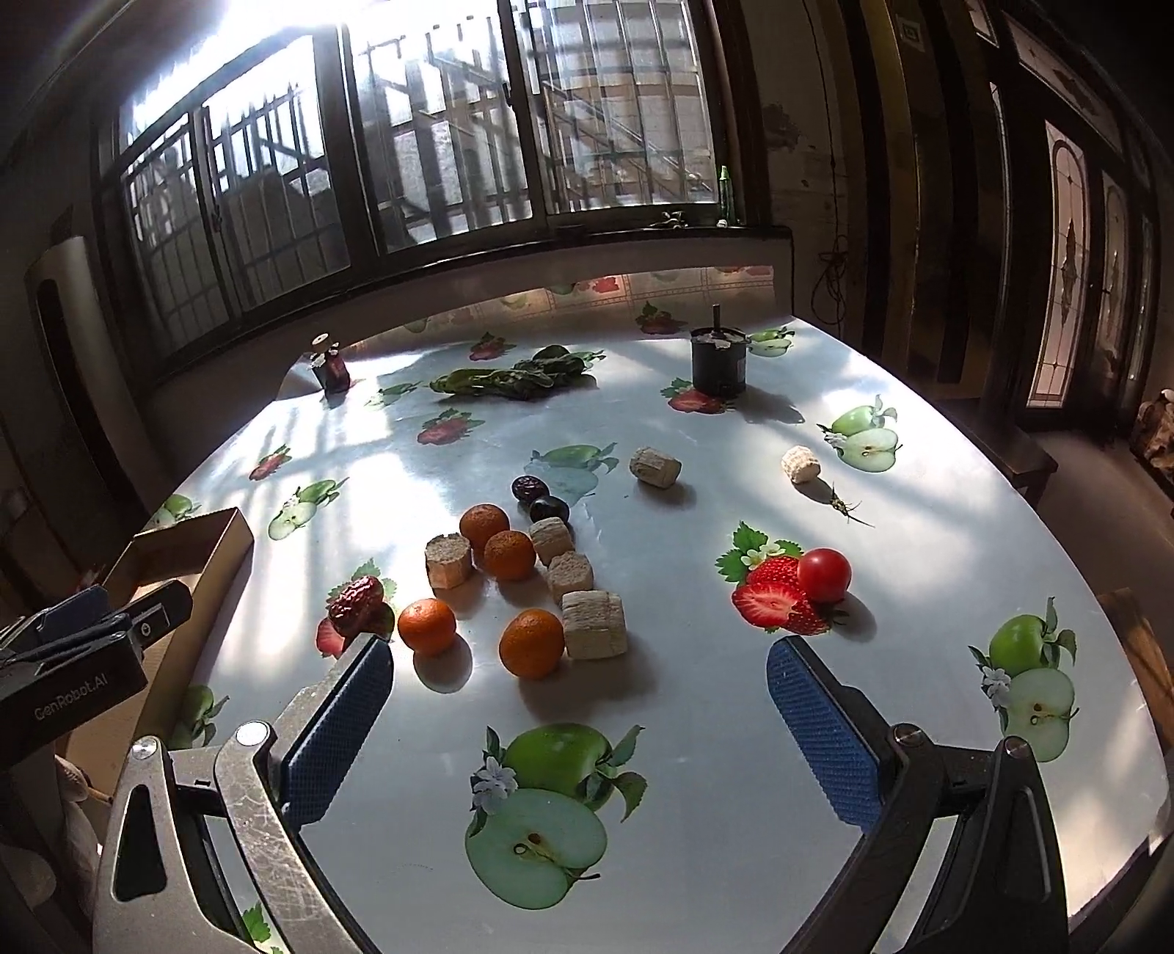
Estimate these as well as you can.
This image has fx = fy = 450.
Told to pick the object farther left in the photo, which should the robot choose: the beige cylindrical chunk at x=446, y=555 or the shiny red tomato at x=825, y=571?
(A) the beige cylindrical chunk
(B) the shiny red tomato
A
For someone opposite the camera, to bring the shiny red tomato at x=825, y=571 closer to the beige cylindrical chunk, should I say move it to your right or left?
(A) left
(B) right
B
